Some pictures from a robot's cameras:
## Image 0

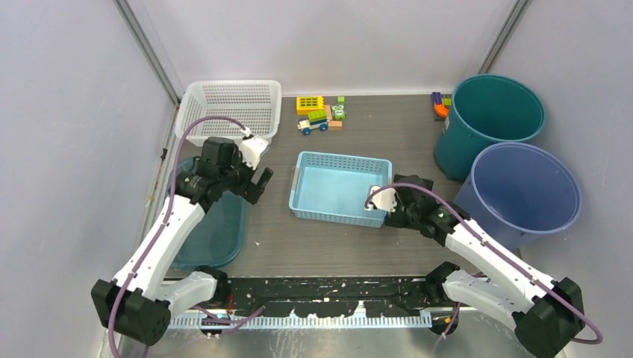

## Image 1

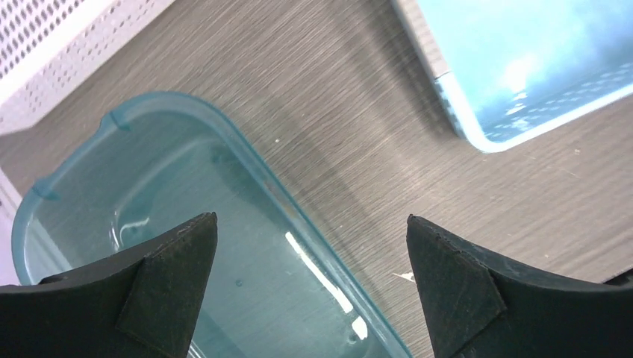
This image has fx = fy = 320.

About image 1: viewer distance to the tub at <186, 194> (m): 0.345
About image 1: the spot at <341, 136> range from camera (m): 0.316
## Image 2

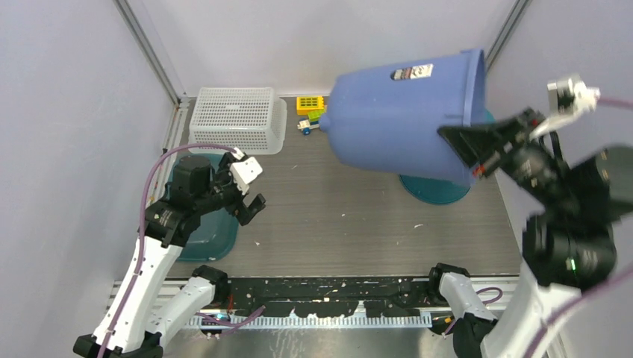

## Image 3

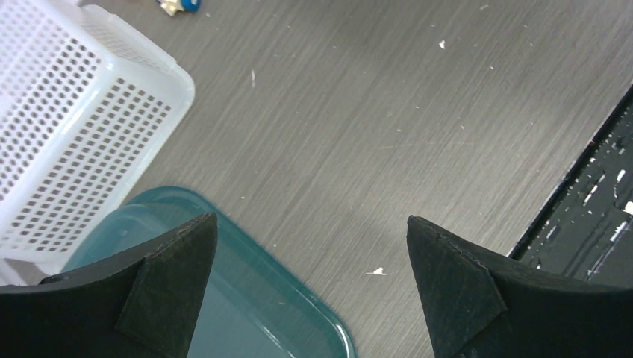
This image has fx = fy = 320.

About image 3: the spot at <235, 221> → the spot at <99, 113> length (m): 0.199
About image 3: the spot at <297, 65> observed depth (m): 0.417
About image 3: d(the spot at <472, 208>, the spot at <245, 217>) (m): 0.267
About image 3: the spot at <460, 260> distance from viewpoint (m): 0.094
